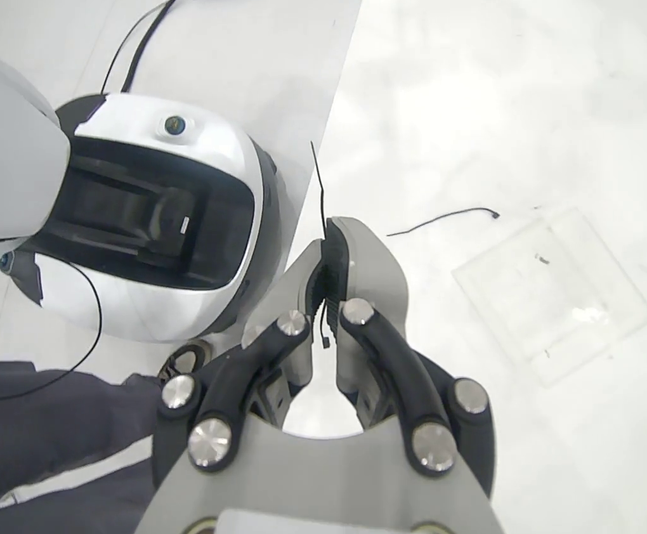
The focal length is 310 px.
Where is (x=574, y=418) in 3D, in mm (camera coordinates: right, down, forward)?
(196, 118, 239)

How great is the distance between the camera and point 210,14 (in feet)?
3.459

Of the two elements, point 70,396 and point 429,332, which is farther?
point 70,396

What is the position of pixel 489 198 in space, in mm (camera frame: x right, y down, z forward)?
(144, -59, 255)

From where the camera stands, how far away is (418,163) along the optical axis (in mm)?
266

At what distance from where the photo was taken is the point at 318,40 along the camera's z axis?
98.9 cm

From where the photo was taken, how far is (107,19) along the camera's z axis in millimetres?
1142

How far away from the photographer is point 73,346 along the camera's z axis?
41.08 inches

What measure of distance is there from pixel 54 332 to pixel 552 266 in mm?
1424

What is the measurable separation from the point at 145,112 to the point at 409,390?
0.860 m

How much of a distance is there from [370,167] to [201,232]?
0.602 metres

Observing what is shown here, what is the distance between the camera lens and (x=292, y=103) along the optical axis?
0.992m

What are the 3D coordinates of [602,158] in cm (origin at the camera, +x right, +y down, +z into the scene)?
(23.5, -9.0, 24.1)

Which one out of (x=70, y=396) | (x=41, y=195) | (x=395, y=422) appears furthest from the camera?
(x=70, y=396)

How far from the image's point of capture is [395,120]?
0.886ft

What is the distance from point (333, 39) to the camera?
98.2 cm

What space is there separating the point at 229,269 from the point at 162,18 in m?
1.159

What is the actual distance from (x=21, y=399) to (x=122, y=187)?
1.563 feet

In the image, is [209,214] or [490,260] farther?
[209,214]

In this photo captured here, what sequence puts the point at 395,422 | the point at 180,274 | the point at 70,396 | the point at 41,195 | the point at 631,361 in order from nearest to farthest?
the point at 395,422
the point at 631,361
the point at 41,195
the point at 70,396
the point at 180,274

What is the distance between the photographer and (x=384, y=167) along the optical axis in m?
0.270

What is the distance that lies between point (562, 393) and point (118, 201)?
86.2cm
